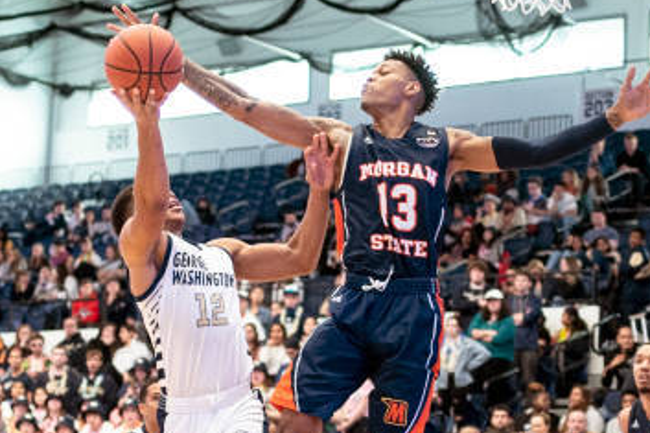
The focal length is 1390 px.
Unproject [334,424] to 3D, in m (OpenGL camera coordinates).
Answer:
(0.09, -2.05, -13.69)

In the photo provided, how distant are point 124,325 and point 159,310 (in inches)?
496

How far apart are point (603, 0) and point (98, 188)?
10742mm

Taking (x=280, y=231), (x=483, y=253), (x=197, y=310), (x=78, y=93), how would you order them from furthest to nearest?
(x=78, y=93) → (x=280, y=231) → (x=483, y=253) → (x=197, y=310)

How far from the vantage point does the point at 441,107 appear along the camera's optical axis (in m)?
26.6

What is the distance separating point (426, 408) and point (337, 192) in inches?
40.3

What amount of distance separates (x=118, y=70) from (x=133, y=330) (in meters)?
12.4

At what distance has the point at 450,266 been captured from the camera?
19013mm

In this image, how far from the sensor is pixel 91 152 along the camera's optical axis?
104ft

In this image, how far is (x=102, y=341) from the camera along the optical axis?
17478 millimetres

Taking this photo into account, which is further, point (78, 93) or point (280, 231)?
point (78, 93)

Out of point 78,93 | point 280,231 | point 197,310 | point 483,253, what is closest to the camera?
point 197,310

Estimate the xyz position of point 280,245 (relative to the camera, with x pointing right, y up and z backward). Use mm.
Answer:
(-201, -134, -6328)

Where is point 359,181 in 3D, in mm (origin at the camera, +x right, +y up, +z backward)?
(153, 153, -6091)

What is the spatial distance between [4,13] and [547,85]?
34.3 ft

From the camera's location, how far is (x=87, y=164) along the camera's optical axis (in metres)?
31.5

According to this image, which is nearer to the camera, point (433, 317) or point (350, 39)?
point (433, 317)

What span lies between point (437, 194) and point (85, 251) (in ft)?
54.5

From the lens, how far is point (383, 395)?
5.87m

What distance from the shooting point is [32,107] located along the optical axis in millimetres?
32211

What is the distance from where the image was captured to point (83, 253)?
22.2 metres

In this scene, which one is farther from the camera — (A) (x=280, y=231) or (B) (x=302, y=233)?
(A) (x=280, y=231)

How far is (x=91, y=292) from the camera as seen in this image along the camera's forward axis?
68.0 ft
